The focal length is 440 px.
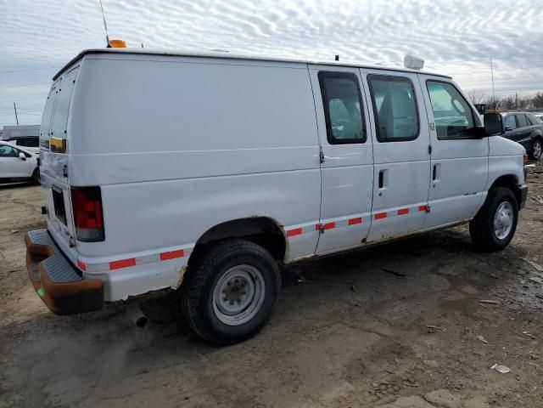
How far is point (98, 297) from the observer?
2951mm

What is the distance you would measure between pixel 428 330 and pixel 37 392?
3.09m

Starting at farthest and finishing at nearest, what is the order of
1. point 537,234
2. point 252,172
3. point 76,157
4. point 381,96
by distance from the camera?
1. point 537,234
2. point 381,96
3. point 252,172
4. point 76,157

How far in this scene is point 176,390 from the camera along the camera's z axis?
3.04 metres

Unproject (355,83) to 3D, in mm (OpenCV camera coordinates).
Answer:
(810, -1151, 4238)

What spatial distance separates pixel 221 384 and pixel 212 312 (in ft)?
1.81

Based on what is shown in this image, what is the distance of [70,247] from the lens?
10.6 ft

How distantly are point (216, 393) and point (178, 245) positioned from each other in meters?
1.05

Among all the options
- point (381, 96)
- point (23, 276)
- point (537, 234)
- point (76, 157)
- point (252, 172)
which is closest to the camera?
point (76, 157)

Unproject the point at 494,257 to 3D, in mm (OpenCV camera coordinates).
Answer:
(2876, 685, 5707)

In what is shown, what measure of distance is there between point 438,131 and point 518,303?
6.39 ft

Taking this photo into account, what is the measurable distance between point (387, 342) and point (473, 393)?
2.67 feet

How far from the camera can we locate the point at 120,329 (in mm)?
3988

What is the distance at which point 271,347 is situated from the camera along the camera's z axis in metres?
3.60

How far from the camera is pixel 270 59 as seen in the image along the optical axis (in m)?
3.66

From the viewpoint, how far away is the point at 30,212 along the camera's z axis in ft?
32.1

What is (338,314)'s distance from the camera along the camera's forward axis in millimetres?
4180

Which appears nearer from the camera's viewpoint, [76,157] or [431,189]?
[76,157]

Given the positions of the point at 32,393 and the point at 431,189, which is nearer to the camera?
the point at 32,393

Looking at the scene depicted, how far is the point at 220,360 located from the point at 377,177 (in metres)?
2.24

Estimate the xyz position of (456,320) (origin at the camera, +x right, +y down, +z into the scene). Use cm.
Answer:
(168, 106, 400)

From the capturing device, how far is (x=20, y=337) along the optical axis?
3877 millimetres
